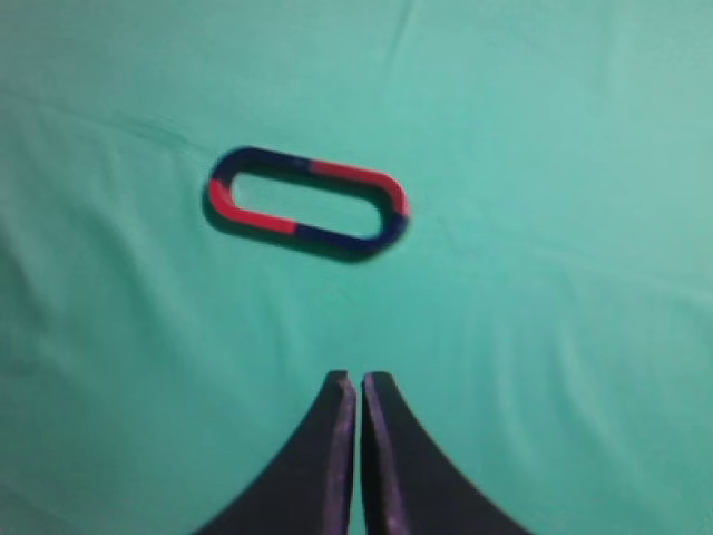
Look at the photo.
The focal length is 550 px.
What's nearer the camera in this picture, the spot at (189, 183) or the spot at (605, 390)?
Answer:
spot at (605, 390)
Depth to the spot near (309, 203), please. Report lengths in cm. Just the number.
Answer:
44.6
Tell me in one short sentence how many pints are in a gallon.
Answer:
There are 8 pints in a gallon.
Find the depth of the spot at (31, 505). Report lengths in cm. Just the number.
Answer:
46.0
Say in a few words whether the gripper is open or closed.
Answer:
Nearly fully closed
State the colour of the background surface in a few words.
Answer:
Teal green
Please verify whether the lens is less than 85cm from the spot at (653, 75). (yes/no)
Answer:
Yes.
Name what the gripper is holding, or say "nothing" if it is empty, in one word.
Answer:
Nothing
